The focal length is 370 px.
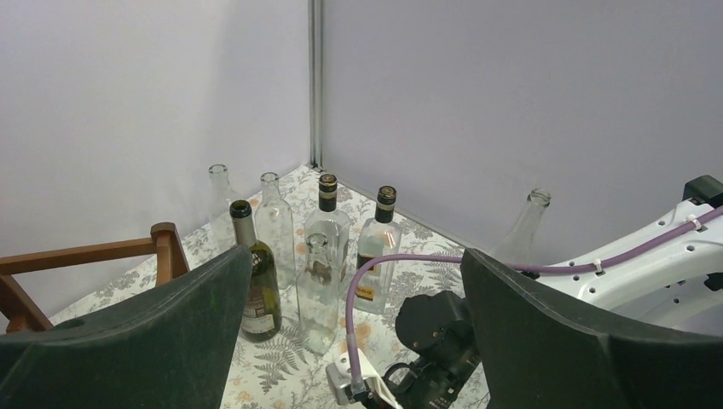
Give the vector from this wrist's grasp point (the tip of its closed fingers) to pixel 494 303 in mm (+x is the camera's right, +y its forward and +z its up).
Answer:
(43, -35, -11)

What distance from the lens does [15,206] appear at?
55.0 centimetres

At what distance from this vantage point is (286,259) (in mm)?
705

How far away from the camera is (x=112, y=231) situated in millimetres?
695

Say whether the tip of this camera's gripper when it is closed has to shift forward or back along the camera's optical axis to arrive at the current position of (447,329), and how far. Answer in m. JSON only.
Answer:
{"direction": "forward", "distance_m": 0.198}

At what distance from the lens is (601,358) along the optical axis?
64mm

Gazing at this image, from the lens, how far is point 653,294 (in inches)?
16.82

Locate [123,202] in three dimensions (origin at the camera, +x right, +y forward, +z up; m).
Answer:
(-0.454, 0.687, 0.011)

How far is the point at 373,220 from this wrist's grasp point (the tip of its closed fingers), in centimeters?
45.2

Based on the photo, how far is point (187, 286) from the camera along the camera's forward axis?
9.7cm

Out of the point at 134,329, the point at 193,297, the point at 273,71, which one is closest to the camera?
the point at 134,329

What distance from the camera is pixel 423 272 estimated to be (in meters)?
0.81

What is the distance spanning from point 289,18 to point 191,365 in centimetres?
87.3

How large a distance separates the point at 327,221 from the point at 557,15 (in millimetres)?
512

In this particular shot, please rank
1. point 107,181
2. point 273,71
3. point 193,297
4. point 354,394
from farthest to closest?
point 273,71
point 107,181
point 354,394
point 193,297

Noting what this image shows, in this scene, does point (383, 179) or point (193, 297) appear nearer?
point (193, 297)

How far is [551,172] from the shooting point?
0.74 m

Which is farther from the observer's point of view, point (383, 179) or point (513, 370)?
point (383, 179)

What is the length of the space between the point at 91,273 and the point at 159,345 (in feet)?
2.57

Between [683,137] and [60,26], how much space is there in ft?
3.12

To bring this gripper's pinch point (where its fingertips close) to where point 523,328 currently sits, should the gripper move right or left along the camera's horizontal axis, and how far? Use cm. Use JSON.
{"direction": "right", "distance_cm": 4.4}

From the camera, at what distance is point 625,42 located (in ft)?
1.87

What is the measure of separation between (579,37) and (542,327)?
0.68m

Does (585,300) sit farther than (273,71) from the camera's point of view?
No

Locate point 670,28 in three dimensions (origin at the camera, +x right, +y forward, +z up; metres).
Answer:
(0.453, 0.535, 0.265)

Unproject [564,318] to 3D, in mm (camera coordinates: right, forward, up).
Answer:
(44, 79, -24)

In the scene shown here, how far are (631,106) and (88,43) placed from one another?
0.86 metres
